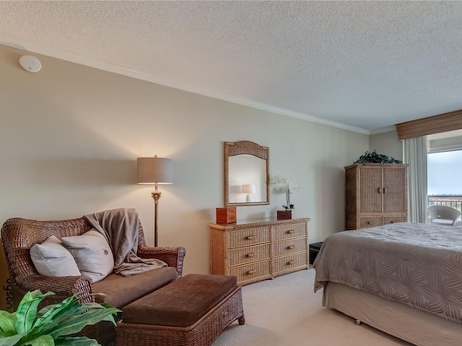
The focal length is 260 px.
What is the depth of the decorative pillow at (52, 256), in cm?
177.5
